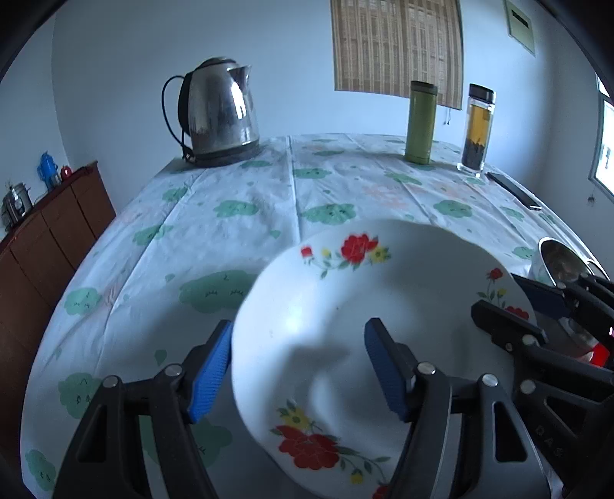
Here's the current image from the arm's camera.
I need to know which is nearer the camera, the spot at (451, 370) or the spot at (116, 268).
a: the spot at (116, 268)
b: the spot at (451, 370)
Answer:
b
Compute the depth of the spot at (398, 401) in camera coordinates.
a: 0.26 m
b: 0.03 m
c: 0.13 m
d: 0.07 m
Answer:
d
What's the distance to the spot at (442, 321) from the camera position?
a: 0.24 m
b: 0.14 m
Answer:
b
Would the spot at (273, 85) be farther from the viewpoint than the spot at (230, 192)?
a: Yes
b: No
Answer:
a
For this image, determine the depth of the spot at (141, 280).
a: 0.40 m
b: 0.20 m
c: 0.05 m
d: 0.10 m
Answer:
b
